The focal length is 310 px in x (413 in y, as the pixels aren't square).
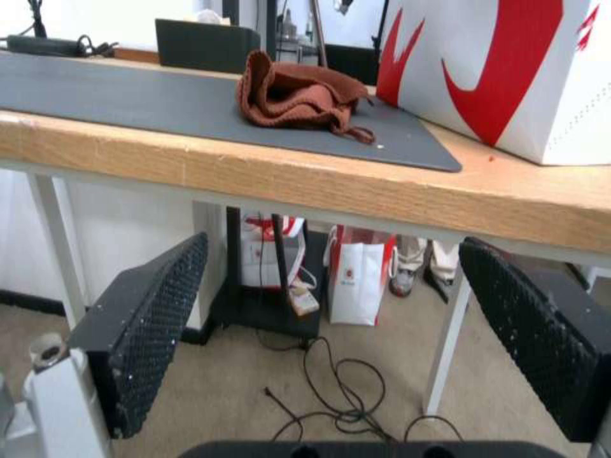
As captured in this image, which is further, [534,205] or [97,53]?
[97,53]

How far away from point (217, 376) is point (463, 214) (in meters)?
1.05

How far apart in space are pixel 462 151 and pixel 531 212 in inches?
4.00

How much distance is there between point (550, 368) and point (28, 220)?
150.1 centimetres

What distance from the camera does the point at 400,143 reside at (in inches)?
12.11

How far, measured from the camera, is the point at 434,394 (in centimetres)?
106.4

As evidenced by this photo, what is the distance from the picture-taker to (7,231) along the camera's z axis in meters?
1.15

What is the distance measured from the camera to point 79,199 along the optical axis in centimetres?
106.2

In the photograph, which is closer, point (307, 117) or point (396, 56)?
point (307, 117)

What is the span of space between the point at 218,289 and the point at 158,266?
128.1 centimetres

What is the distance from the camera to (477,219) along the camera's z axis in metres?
0.23

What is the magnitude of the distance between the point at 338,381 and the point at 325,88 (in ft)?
3.16

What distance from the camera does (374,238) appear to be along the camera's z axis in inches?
50.40

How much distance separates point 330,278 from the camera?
1.41m

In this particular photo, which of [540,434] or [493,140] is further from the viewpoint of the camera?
[540,434]

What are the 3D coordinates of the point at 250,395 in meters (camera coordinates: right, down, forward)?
(-0.195, 0.428, 1.058)

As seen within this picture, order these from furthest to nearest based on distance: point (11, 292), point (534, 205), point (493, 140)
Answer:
1. point (11, 292)
2. point (493, 140)
3. point (534, 205)

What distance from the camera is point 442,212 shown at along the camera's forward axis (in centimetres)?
23.6

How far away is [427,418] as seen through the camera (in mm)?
1072

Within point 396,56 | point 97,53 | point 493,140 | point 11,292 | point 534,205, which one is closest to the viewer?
point 534,205

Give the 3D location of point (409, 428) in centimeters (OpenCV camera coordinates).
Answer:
(34.0, 49.6, 102.6)

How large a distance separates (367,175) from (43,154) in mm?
266

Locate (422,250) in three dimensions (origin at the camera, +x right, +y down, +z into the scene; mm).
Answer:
(607, 84, 1636)
